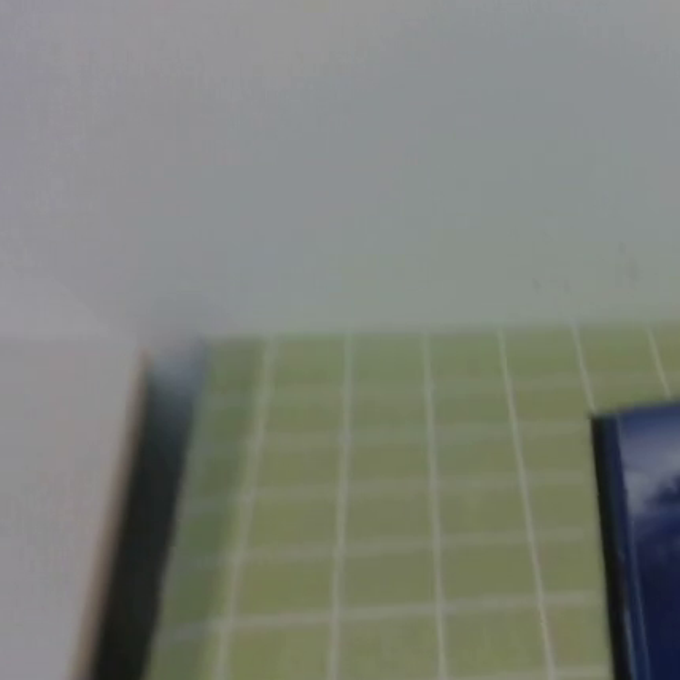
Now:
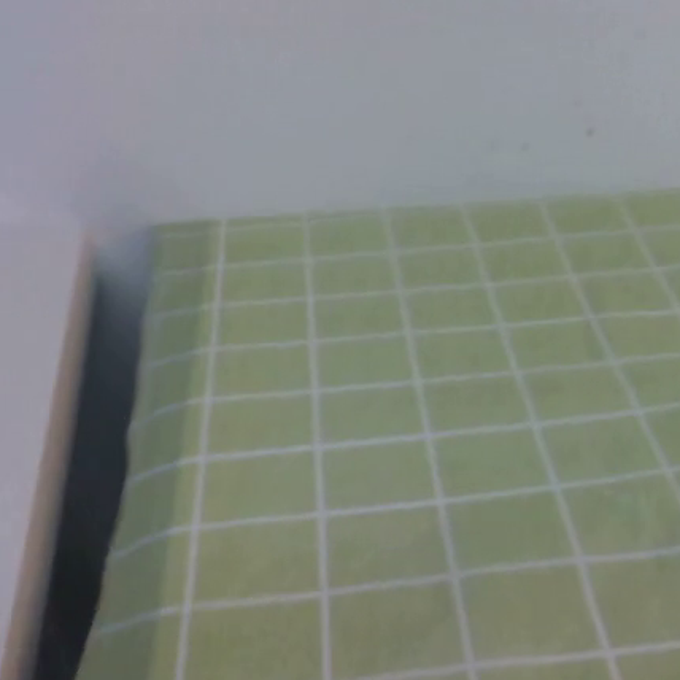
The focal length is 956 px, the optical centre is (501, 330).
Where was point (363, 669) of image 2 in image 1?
out of view
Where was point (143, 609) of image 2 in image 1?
out of view
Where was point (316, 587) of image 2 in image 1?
out of view
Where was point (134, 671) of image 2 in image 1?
out of view
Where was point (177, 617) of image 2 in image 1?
out of view
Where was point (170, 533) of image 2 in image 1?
out of view
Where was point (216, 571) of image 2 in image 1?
out of view
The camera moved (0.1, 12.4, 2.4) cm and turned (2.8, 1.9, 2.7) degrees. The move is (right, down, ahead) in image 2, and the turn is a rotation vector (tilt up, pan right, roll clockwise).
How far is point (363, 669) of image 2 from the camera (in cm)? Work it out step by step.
In image 1: out of view, so can't triangulate
Depth by eye ≈ 35.8 cm
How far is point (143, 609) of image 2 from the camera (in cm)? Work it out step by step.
In image 1: out of view, so can't triangulate
Depth by eye ≈ 37.9 cm
